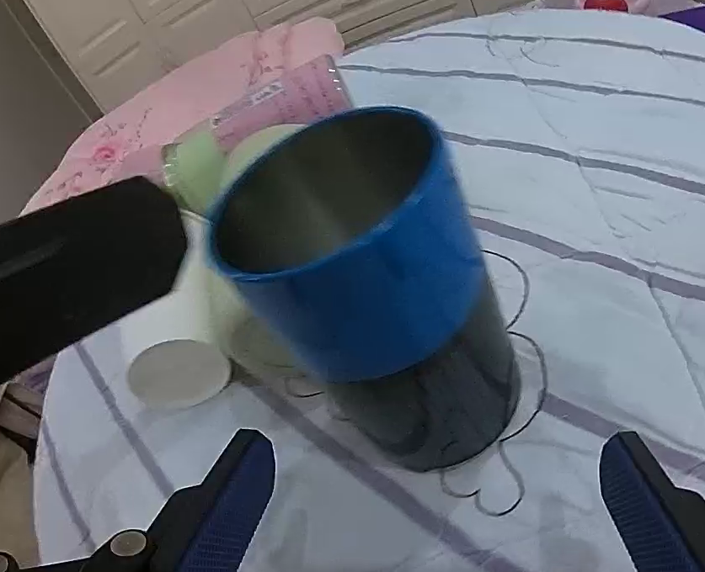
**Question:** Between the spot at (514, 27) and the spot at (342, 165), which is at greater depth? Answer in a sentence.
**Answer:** The spot at (514, 27) is deeper.

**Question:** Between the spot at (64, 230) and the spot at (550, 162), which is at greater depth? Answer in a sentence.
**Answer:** The spot at (550, 162) is deeper.

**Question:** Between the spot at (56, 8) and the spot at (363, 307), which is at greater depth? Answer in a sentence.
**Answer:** The spot at (56, 8) is deeper.

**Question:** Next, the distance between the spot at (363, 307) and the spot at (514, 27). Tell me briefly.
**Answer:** Straight line: 14.3 in.

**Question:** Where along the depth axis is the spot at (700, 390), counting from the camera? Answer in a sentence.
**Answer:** It's roughly 5.7 in from the lens.

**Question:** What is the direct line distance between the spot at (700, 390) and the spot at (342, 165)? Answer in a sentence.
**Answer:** I get 5.5 in.

